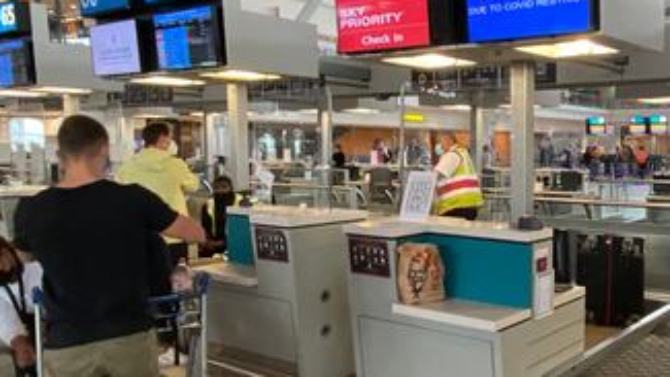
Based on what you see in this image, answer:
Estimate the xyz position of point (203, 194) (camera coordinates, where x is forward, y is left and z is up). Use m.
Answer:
(9.25, 1.52, -0.09)

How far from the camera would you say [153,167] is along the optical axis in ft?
17.8

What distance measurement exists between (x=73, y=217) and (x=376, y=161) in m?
16.5

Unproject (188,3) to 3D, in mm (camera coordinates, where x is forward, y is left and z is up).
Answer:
(5454, 991, 1374)

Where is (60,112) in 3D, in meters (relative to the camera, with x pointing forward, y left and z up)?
(11.60, 3.86, 1.14)

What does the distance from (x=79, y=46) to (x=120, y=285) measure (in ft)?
20.2

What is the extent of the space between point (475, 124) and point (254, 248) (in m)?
6.06

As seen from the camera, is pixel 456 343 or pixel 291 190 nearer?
pixel 456 343

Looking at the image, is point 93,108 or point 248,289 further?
point 93,108

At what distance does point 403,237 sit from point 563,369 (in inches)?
48.1

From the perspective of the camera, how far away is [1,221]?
8721 mm

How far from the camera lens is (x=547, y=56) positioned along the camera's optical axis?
3.80 meters

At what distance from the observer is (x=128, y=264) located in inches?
115

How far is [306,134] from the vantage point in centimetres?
2676

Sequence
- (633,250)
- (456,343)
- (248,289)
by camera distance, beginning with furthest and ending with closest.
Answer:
(633,250), (248,289), (456,343)

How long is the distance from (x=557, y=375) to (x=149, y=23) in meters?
4.20

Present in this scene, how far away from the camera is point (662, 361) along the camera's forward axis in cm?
408

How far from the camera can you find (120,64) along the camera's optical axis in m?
6.14

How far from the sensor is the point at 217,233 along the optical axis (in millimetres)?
7803

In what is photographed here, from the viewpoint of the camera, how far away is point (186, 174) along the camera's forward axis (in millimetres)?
5507

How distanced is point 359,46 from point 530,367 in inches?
86.9

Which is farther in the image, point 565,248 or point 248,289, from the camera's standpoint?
point 565,248

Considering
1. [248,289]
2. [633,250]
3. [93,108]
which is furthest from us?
[93,108]
